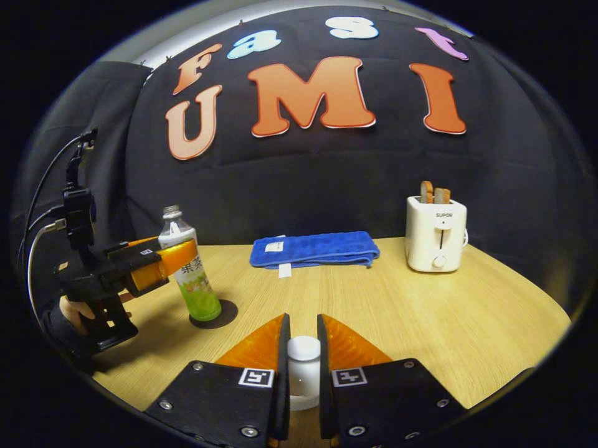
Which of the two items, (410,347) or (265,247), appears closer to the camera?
(410,347)

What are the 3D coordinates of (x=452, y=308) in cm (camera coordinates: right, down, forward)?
(24.5, 14.9, 21.7)

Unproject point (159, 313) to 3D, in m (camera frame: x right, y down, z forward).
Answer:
(-0.267, 0.190, 0.272)

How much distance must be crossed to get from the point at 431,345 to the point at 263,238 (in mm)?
628

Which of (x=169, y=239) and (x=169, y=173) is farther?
(x=169, y=173)

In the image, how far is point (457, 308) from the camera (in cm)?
21.1

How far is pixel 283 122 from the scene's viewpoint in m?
0.534

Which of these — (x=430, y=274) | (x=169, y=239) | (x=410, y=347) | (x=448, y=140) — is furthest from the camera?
(x=448, y=140)

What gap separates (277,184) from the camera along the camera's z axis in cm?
61.7

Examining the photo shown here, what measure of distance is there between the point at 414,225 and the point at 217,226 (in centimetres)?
65.2

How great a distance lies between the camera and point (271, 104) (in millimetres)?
513

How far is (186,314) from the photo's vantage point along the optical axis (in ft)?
0.915

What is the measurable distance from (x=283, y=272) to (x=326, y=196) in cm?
29.6

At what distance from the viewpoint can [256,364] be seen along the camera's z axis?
0.071 m

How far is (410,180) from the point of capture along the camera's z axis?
0.530 m

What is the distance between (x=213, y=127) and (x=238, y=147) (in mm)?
136

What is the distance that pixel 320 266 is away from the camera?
1.580 feet

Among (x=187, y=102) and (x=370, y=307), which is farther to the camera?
(x=187, y=102)

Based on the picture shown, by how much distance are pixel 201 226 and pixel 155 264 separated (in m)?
0.604

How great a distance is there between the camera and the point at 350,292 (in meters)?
0.340

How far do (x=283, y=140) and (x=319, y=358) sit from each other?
1.986 feet

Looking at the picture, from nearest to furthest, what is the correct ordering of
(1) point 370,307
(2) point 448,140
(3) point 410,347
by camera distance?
(3) point 410,347 → (1) point 370,307 → (2) point 448,140

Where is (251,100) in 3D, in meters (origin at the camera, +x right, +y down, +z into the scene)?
(-0.155, -0.458, 0.516)
